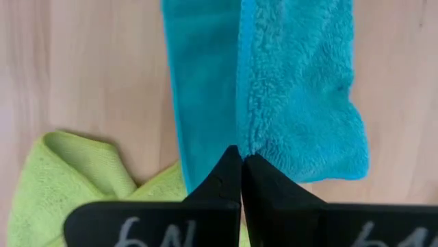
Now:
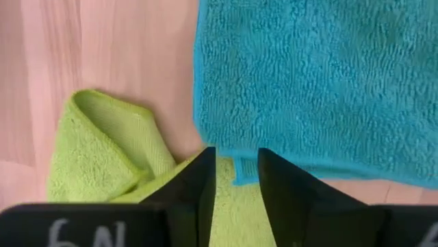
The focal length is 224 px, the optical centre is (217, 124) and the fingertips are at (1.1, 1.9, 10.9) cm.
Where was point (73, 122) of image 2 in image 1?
[42, 160]
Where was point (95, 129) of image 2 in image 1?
[63, 164]
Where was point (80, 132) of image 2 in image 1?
[48, 168]
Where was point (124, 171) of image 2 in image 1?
[91, 197]
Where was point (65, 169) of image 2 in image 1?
[30, 203]
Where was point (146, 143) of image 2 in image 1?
[110, 172]
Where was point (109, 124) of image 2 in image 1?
[76, 159]
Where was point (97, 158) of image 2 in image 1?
[64, 189]
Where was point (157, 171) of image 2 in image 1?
[121, 194]
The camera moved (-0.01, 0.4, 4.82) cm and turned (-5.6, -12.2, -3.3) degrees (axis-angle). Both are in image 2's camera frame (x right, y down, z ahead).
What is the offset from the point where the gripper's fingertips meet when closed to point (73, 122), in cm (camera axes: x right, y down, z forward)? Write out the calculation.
Same point in image 1: (42, 160)
Lens distortion: small
Corrected for the turn = (42, 160) rotated by (5.6, 12.2, 3.3) degrees = (109, 127)
Shift in x = 109 - 73 = 36 px
Pixels from centre = 109 - 217 = -108 px
Depth = (focal length · move right - pixels from centre · move ahead) / shift = (224 · (-0.01) - (-108) · 4.82) / 36 = (-2.24 - (-520.56)) / 36 = 518.32 / 36 = 14.4 cm
Right of the camera = (x - centre x) · depth / focal length = (73 - 217) · 14.4 / 224 = -9.3 cm
Down from the camera = (y - centre y) · depth / focal length = (122 - 124) · 14.4 / 224 = -0.1 cm
Offset = (right, down, depth) - fingertips = (-9.3, -0.1, 14.4) - (1.1, 1.9, 10.9) = (-10.4, -2.0, 3.5) cm
Between the fingers? no
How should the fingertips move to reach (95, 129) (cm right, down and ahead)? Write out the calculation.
Same point in image 1: (63, 164)
Lens distortion: small
Corrected for the turn = (63, 164) rotated by (5.6, 12.2, 3.3) degrees = (125, 132)
Shift in x = 125 - 95 = 30 px
Pixels from centre = 125 - 217 = -92 px
Depth = (focal length · move right - pixels from centre · move ahead) / shift = (224 · (-0.01) - (-92) · 4.82) / 30 = (-2.24 - (-443.44)) / 30 = 441.2 / 30 = 14.7 cm
Right of the camera = (x - centre x) · depth / focal length = (95 - 217) · 14.7 / 224 = -8.0 cm
Down from the camera = (y - centre y) · depth / focal length = (129 - 124) · 14.7 / 224 = 0.3 cm
Offset = (right, down, depth) - fingertips = (-8.0, 0.3, 14.7) - (1.1, 1.9, 10.9) = (-9.1, -1.6, 3.8) cm
Between the fingers? no
